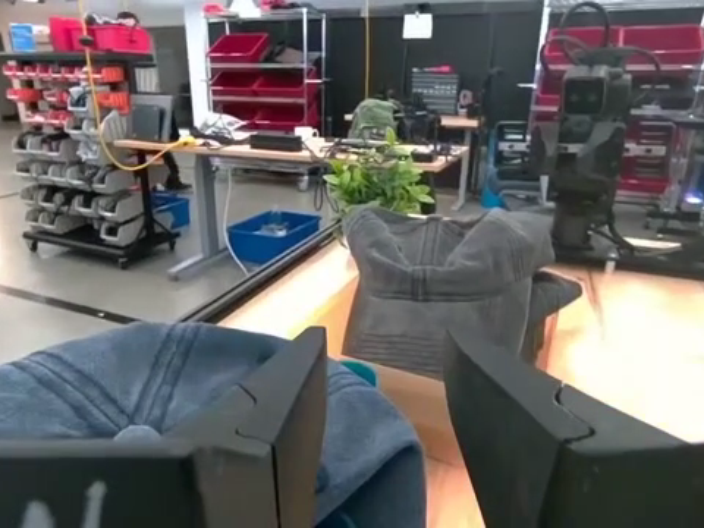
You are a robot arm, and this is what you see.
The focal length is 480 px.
<question>So how far away from us is the spot at (x=200, y=210) in this picture?</question>
<answer>10 feet</answer>
<question>If you stretched a string from the spot at (x=200, y=210) straight to the spot at (x=591, y=66), how long would it be?</question>
<answer>9 feet</answer>
<question>How far from the camera would you say the spot at (x=125, y=66) is?</question>
<answer>9 feet</answer>
<question>How far is the spot at (x=276, y=90) beyond the spot at (x=449, y=301) as seen from the camera?</question>
<answer>14 feet</answer>
<question>Along the viewing direction, how far away is the spot at (x=85, y=30)?</question>
<answer>8 feet</answer>
<question>What distance separates the spot at (x=559, y=239) from the camera?</question>
<answer>2 feet</answer>
<question>The spot at (x=449, y=301) is how far from the spot at (x=276, y=90)?</question>
<answer>15 feet</answer>
